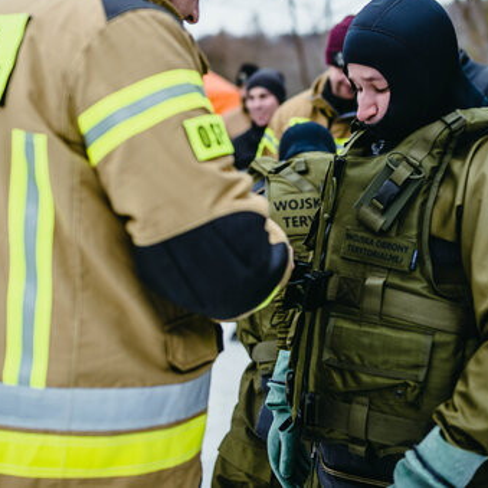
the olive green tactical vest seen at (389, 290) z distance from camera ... 1344 millimeters
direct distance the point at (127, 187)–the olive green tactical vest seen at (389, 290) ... 506 millimeters
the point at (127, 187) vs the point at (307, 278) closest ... the point at (127, 187)
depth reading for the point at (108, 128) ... 1065 millimeters
